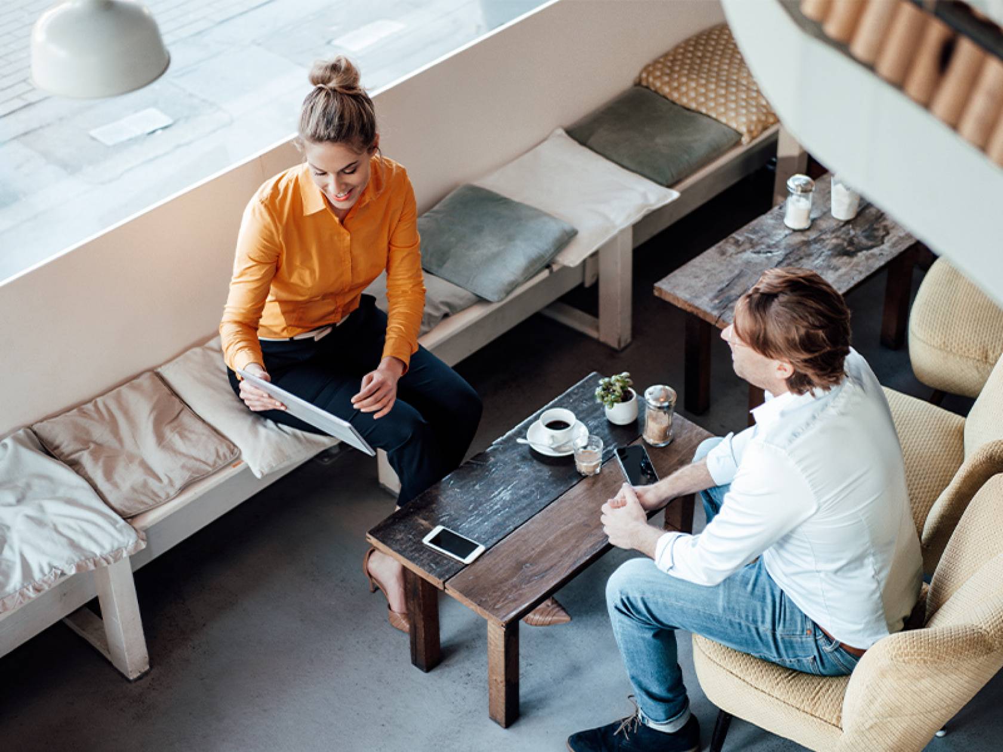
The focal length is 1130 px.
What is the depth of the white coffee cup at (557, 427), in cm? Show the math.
Opposite edges: (537, 421), (577, 421)
True size ≈ 10.5 cm
Size in the image = 577 − 537 = 40 px
Distance = focal length × true size / size in the image = 1130 × 10.5 / 40 = 296.6 cm
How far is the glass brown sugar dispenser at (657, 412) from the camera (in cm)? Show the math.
Opposite edges: (660, 384), (658, 447)
True size ≈ 16.2 cm
Size in the image = √((660 − 658)² + (447 − 384)²) = 63 px
Distance = focal length × true size / size in the image = 1130 × 16.2 / 63 = 290.6 cm
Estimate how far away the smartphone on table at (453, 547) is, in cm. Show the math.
Opposite edges: (428, 533), (478, 557)
True size ≈ 13.2 cm
Size in the image = √((478 − 428)² + (557 − 533)²) = 55 px
Distance = focal length × true size / size in the image = 1130 × 13.2 / 55 = 271.2 cm
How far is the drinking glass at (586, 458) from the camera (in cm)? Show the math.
Opposite edges: (588, 435), (588, 477)
True size ≈ 10.6 cm
Size in the image = 477 − 435 = 42 px
Distance = focal length × true size / size in the image = 1130 × 10.6 / 42 = 285.2 cm
